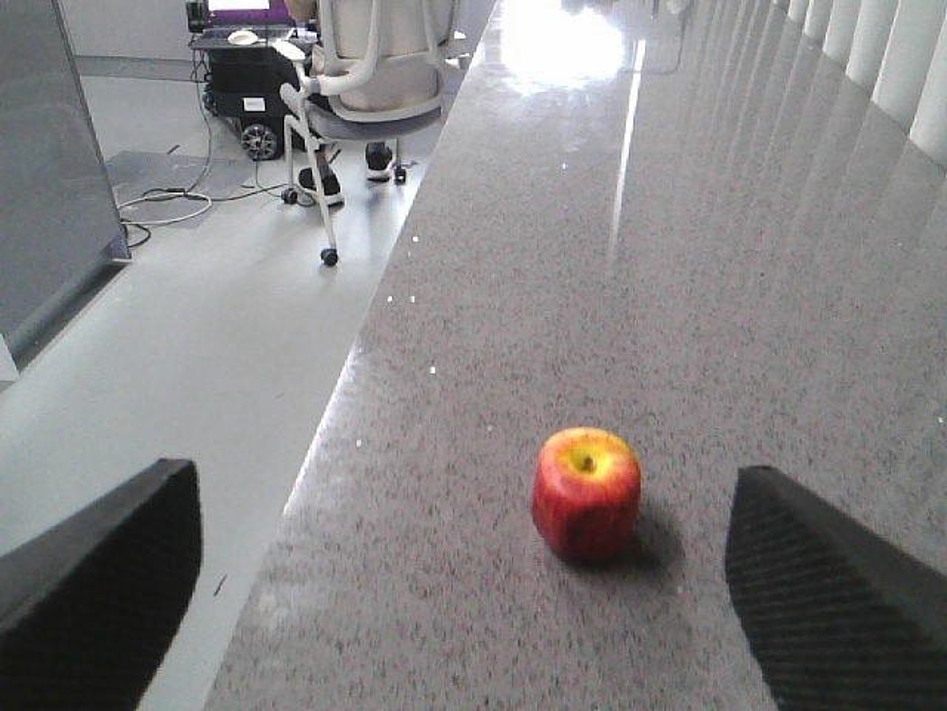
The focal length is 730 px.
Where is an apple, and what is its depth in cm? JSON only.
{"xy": [588, 493], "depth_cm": 41.5}
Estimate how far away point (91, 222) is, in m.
2.247
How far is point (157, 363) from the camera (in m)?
2.000
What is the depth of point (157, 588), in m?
0.103
